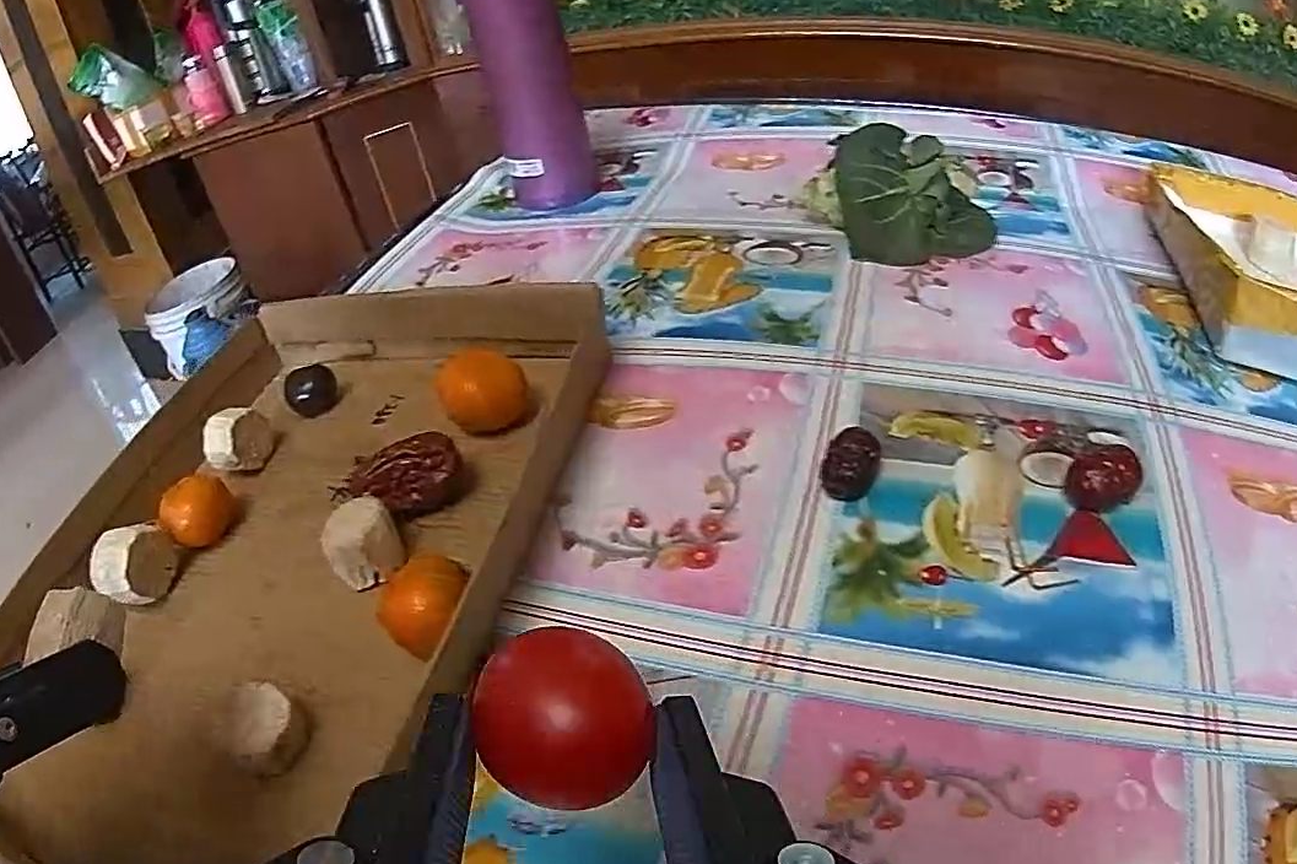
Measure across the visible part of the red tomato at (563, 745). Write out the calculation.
Real span ≈ 3.0 cm
Edge pixels: (563, 627), (563, 810)
Span in pixels = 810 - 627 = 183 px
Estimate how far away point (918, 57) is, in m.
0.949
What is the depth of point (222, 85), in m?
1.449
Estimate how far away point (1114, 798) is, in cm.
15.1
